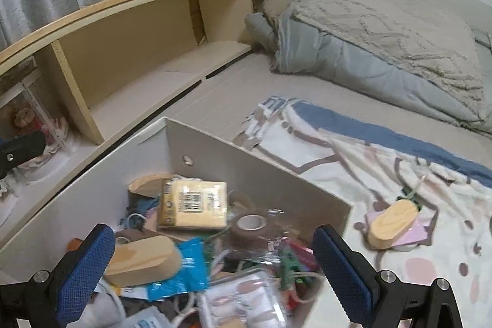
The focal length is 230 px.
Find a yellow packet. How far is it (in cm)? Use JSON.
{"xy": [192, 205], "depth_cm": 24.8}
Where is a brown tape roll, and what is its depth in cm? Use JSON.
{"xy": [251, 224], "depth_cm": 23.3}
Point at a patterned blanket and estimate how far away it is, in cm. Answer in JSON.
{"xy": [345, 155], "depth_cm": 36.1}
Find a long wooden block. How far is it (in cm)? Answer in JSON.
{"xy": [141, 260], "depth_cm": 19.6}
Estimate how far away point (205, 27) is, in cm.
90.6
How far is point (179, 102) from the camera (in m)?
0.605
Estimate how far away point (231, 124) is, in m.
0.504
